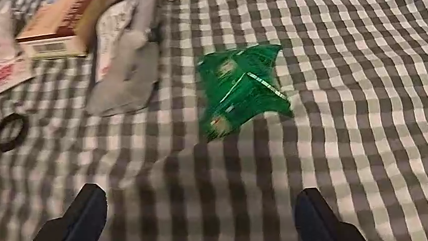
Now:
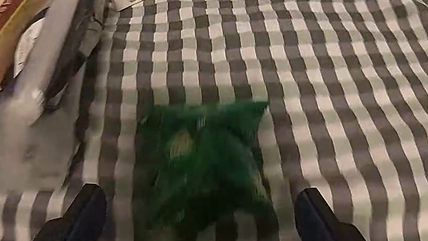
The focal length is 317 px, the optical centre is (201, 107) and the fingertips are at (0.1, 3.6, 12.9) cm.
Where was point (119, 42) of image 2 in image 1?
[175, 19]
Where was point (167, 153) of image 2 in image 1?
[219, 72]
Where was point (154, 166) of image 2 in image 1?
[210, 82]
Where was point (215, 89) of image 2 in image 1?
[245, 43]
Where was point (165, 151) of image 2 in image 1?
[217, 71]
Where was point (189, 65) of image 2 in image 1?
[227, 31]
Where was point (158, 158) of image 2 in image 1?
[213, 76]
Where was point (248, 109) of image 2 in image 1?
[269, 48]
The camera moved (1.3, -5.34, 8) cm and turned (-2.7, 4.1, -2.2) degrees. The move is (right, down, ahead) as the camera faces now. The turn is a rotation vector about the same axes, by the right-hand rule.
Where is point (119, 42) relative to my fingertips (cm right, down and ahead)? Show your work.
Match in image 1: (175, 19)
Lens distortion: small
Corrected for the turn = (175, 19) rotated by (2.7, -4.1, 2.2) degrees = (155, 0)
Shift in y = 0 - 42 = -42 px
Pixels from centre = 0 - 107 = -107 px
Depth = (focal length * move down - pixels from centre * move ahead) / shift = (317 * (-5.34) - (-107) * 8) / (-42) = (-1692.78 - (-856)) / (-42) = -836.78 / (-42) = 19.9 cm
Right of the camera: about -5.4 cm
Down from the camera: about -4.2 cm
From the fingertips = (right, down, depth) - fingertips = (-5.4, -4.2, 19.9) - (0.1, 3.6, 12.9) = (-5.5, -7.8, 7.0) cm
Would the fingertips close on that exact spot? no
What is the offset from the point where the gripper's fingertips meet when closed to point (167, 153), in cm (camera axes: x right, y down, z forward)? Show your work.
Match in image 1: (219, 72)
Lens distortion: small
Corrected for the turn = (219, 72) rotated by (2.7, -4.1, 2.2) degrees = (198, 57)
Shift in y = 57 - 153 = -96 px
Pixels from centre = 57 - 107 = -50 px
Depth = (focal length * move down - pixels from centre * move ahead) / shift = (317 * (-5.34) - (-50) * 8) / (-96) = (-1692.78 - (-400)) / (-96) = -1292.78 / (-96) = 13.5 cm
Right of the camera = (x - centre x) * depth / focal length = (167 - 201) * 13.5 / 317 = -1.4 cm
Down from the camera = (y - centre y) * depth / focal length = (153 - 107) * 13.5 / 317 = 2.0 cm
From the fingertips = (right, down, depth) - fingertips = (-1.4, 2.0, 13.5) - (0.1, 3.6, 12.9) = (-1.5, -1.6, 0.6) cm
Would the fingertips close on that exact spot? maybe
